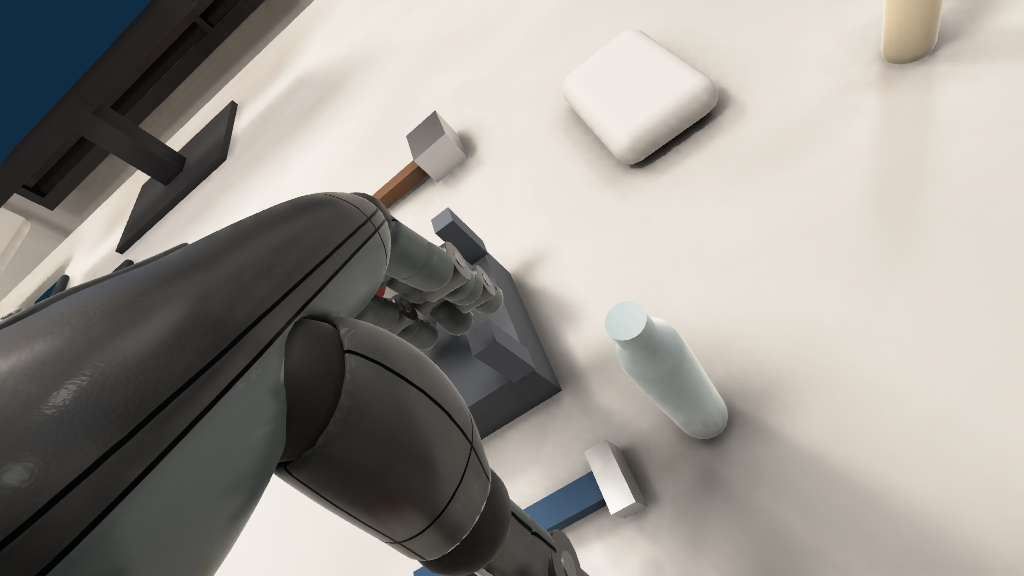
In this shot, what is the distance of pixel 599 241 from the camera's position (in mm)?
366

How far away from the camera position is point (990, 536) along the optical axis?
0.188 metres

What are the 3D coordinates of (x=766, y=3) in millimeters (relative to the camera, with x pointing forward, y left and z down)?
(394, -214, -239)

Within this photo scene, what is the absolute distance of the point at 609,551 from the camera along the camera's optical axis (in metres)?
0.258

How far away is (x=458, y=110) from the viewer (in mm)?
582

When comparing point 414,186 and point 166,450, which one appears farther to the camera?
point 414,186

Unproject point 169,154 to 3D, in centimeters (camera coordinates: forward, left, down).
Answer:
(110.1, 80.5, -31.4)

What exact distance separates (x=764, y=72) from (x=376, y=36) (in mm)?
754

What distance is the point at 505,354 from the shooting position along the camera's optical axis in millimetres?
265

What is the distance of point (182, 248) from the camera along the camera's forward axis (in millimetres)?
89

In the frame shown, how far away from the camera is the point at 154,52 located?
207.6 centimetres

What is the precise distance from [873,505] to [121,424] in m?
0.273

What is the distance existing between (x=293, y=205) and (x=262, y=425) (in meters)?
0.060

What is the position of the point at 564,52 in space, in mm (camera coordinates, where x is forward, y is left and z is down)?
(519, -58, -261)

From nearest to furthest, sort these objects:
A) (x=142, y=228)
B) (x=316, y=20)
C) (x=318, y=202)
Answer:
(x=318, y=202) → (x=142, y=228) → (x=316, y=20)

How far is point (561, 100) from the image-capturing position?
0.480m

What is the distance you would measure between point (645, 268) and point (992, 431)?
7.41 inches

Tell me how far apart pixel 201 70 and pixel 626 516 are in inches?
110.99

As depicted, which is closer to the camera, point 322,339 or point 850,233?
point 322,339

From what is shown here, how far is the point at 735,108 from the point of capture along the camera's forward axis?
358mm

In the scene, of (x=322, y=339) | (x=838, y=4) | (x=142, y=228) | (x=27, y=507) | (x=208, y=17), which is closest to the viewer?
(x=27, y=507)

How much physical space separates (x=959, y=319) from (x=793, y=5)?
286 millimetres

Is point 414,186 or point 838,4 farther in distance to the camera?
point 414,186
